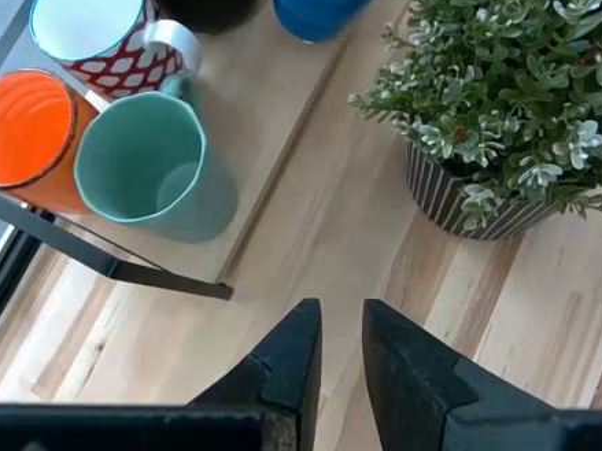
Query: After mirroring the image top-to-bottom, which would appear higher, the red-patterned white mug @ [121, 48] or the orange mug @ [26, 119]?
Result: the orange mug
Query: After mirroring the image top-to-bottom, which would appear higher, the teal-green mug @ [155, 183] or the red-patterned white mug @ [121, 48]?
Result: the teal-green mug
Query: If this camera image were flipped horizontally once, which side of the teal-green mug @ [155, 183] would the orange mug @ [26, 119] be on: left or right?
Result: right
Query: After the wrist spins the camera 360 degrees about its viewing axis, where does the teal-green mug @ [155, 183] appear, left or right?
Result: left
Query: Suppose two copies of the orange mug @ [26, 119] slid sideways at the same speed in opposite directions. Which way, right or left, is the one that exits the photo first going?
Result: left
